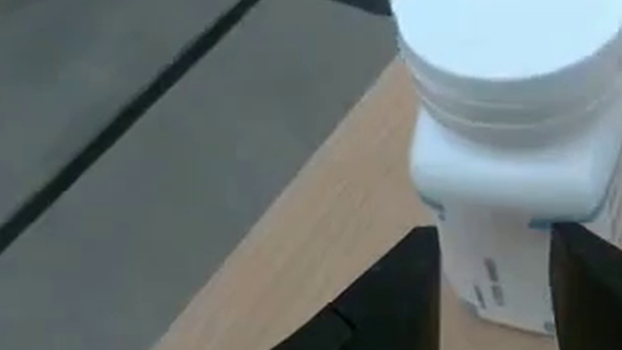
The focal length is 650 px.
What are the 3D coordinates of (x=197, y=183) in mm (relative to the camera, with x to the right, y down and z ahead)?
(-243, 18, 1515)

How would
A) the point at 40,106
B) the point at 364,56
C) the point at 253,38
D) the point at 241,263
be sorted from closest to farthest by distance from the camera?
the point at 241,263
the point at 364,56
the point at 253,38
the point at 40,106

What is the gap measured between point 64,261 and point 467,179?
151.4 cm

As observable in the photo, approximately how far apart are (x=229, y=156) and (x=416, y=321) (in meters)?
1.47

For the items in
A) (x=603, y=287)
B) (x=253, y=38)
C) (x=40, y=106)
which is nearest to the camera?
(x=603, y=287)

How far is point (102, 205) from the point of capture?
1.57m

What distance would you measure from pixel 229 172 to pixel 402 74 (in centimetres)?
130.7

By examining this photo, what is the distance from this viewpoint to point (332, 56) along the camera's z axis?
5.289ft

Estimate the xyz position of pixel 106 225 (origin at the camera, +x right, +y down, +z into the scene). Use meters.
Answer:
(-0.439, 0.109, 1.534)

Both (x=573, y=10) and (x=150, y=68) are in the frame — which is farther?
(x=150, y=68)

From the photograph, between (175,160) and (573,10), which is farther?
(175,160)

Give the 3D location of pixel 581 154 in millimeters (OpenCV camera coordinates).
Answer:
(45, -3, 101)

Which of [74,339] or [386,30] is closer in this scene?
[74,339]

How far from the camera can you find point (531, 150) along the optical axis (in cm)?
10.3

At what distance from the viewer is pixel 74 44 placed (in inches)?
79.08

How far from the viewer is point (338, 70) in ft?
5.17

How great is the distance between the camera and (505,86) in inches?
3.60

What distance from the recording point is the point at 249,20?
1803 millimetres

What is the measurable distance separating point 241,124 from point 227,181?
16.5 centimetres

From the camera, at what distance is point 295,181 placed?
7.91 inches

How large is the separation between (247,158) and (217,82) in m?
0.29

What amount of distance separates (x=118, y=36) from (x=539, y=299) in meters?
1.97

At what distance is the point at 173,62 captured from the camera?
5.912 ft
